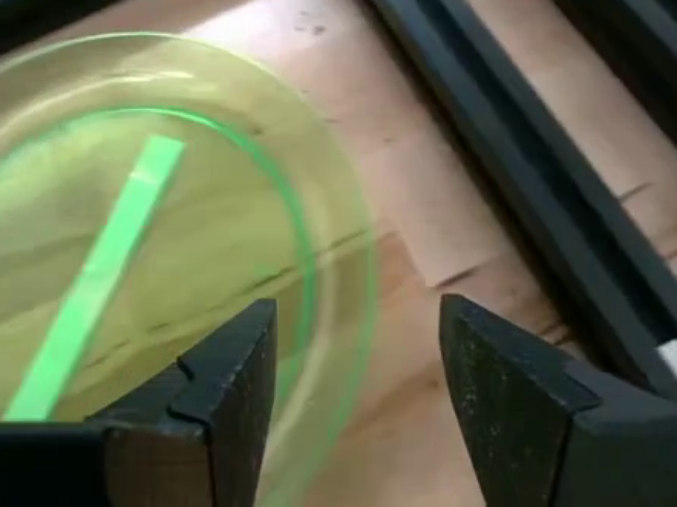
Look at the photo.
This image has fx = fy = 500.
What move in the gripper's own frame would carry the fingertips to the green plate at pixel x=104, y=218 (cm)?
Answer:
Head 7.6 centimetres to the left, 0.5 centimetres up and 5.1 centimetres forward.
